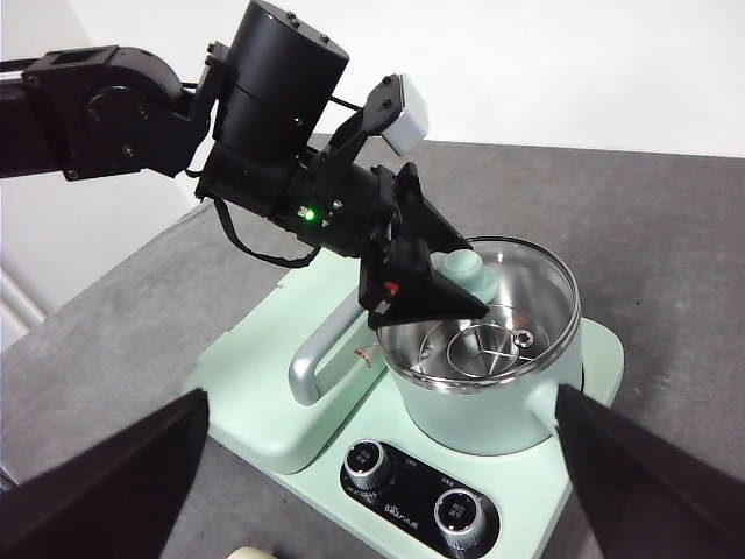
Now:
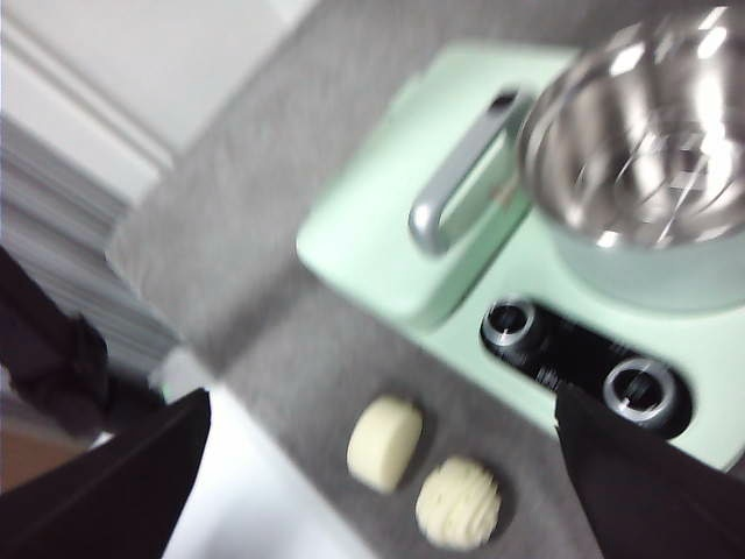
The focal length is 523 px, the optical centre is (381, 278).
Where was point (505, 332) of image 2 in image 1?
[361, 470]
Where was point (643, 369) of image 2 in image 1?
[461, 493]
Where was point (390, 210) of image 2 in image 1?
[271, 363]
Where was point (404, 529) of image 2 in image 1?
out of view
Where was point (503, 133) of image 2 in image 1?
[367, 310]
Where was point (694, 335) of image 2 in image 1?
[501, 470]
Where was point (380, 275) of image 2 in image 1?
[256, 419]
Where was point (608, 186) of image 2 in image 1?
[443, 351]
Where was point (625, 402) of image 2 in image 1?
[450, 523]
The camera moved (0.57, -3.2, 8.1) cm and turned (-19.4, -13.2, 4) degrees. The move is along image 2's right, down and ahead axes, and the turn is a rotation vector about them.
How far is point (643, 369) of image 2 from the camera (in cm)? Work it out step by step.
In image 1: (461, 493)
Lens distortion: small
Without the rotation = (461, 493) rotated by (19.4, 13.2, -4) degrees = (590, 301)
Disparity in y = 301 - 369 = -68 px
Pixels from centre = 301 - 278 = 23 px
Depth = (focal length * move down - pixels from centre * move ahead) / disparity = (523 * (-3.2) - 23 * 8.1) / (-68) = (-1673.6 - 186.3) / (-68) = -1859.9 / (-68) = 27.4 cm
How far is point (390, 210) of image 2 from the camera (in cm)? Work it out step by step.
In image 1: (271, 363)
Lens distortion: small
Without the rotation = (271, 363) rotated by (19.4, 13.2, -4) degrees = (394, 187)
Disparity in y = 187 - 210 = -23 px
Pixels from centre = 187 - 278 = -91 px
Depth = (focal length * move down - pixels from centre * move ahead) / disparity = (523 * (-3.2) - (-91) * 8.1) / (-23) = (-1673.6 - (-737.1)) / (-23) = -936.5 / (-23) = 40.7 cm
